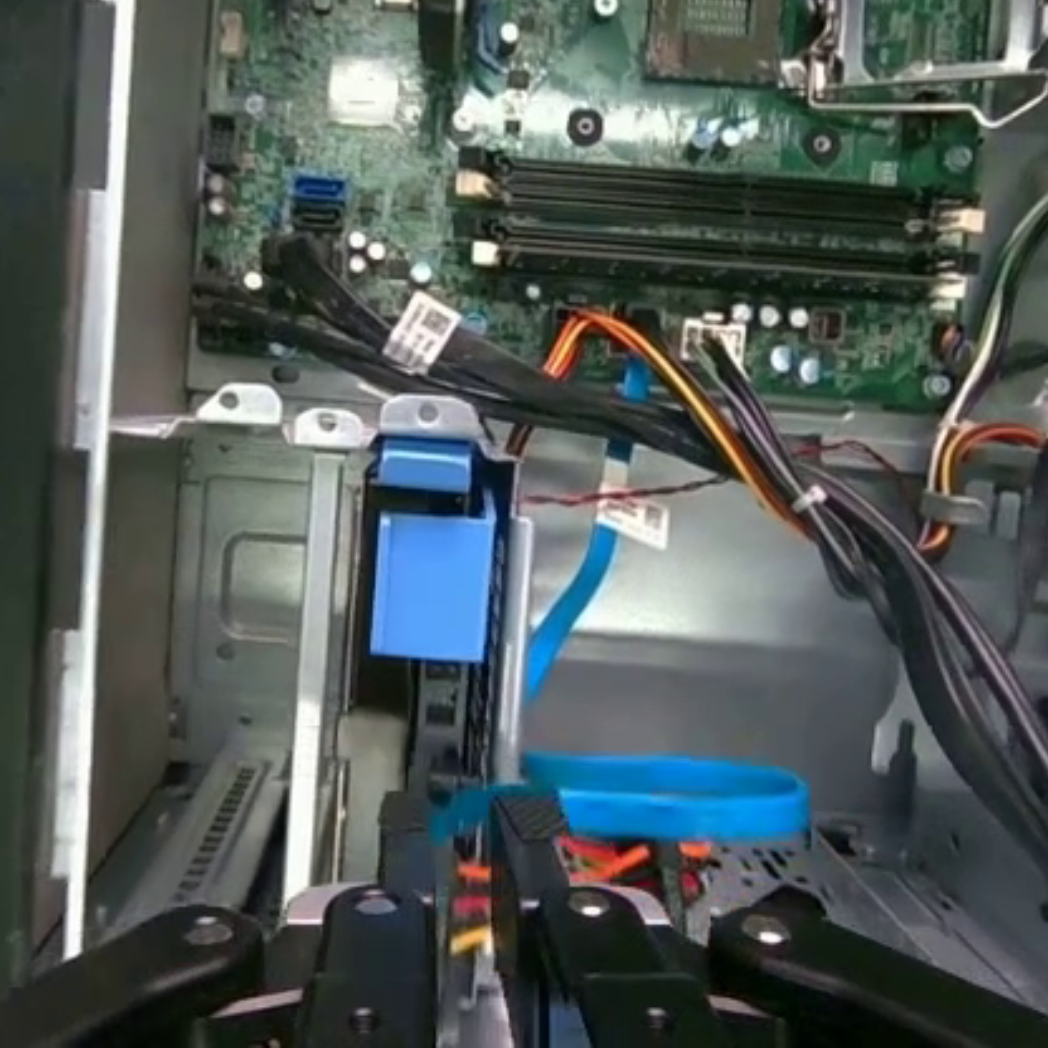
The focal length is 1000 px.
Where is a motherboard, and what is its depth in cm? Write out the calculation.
Pixel: (505, 59)
Edges: (214, 72), (978, 126)
Size in pixels = √((978 - 214)² + (126 - 72)²) = 766 px
Physical size ≈ 24.4 cm
Distance from the camera = focal length · physical size / size in pixels = 1000 · 24.4 / 766 = 31.9 cm
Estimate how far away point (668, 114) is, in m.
0.317
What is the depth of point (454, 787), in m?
0.190
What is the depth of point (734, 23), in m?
0.315
